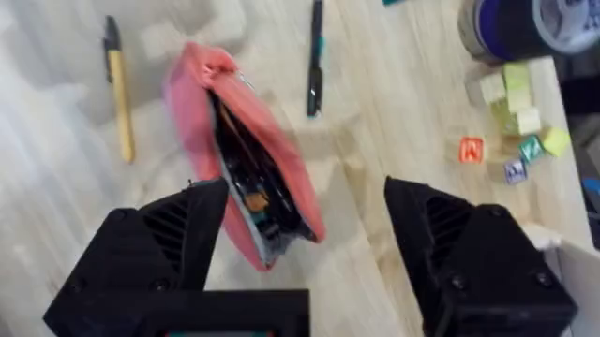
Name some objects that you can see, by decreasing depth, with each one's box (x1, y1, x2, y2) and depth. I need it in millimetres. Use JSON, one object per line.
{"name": "yellow-green block", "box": [542, 127, 570, 156], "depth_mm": 427}
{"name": "yellow-green block", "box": [503, 63, 532, 113], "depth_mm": 405}
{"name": "black pen", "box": [308, 0, 323, 117], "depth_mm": 382}
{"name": "yellow pen", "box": [103, 16, 135, 163], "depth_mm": 340}
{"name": "pink pencil case", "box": [164, 43, 325, 271], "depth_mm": 314}

